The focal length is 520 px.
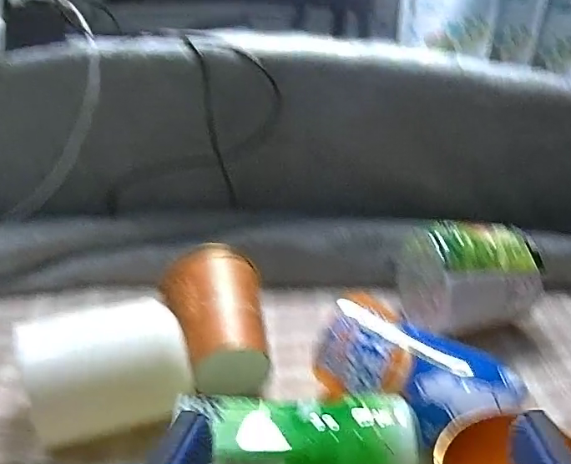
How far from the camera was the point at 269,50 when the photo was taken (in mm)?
400

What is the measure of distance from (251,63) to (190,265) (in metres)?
0.170

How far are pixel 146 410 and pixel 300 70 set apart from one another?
0.280m

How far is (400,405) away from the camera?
0.232m

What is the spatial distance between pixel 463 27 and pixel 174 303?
0.404 meters

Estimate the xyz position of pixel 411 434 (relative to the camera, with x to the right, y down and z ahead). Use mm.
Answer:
(56, 92, 216)

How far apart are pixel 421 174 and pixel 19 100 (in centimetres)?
36.0

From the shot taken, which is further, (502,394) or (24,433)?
(24,433)

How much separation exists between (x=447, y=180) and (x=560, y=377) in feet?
0.668

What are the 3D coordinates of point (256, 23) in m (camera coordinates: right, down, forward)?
(-0.079, -0.485, 1.132)

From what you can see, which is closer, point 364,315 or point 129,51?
point 364,315

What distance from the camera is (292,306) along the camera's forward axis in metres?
0.411

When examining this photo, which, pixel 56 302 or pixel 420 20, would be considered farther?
pixel 420 20

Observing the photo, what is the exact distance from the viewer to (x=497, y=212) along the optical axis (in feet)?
1.543

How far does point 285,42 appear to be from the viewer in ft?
1.365

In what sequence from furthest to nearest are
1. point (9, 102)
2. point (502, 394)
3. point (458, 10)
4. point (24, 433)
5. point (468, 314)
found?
point (458, 10), point (9, 102), point (468, 314), point (24, 433), point (502, 394)

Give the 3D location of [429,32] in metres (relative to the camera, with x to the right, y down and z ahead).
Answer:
(0.148, -0.220, 0.512)

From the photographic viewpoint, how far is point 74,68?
384 mm

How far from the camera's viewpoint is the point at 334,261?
0.428m

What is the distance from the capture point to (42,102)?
392 millimetres

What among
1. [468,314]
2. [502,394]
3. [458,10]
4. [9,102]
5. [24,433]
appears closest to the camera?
[502,394]

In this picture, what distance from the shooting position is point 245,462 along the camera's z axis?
0.214 m

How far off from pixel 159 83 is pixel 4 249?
0.188m
